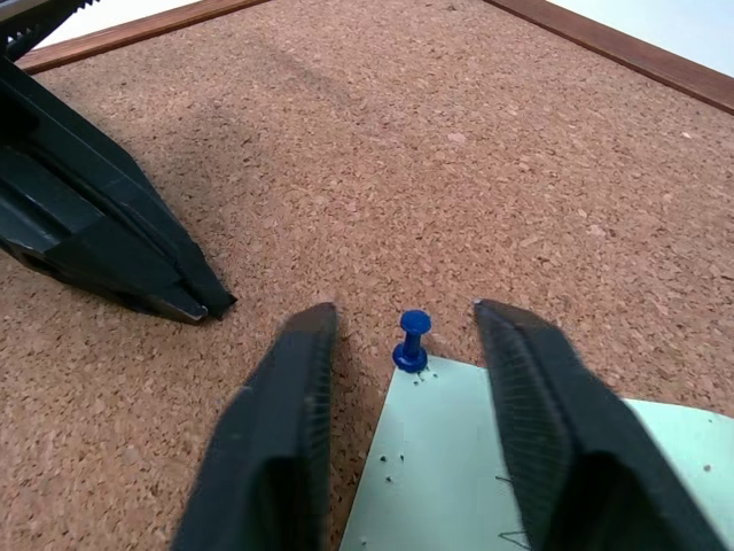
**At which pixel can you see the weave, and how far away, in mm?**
I can't spot any weave.

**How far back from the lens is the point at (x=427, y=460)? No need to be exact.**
Roughly 87 millimeters from the viewpoint.

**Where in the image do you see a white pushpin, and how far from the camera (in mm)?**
This image doesn't seem to have a white pushpin in it.

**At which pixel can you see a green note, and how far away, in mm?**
(x=493, y=460), 87 millimeters

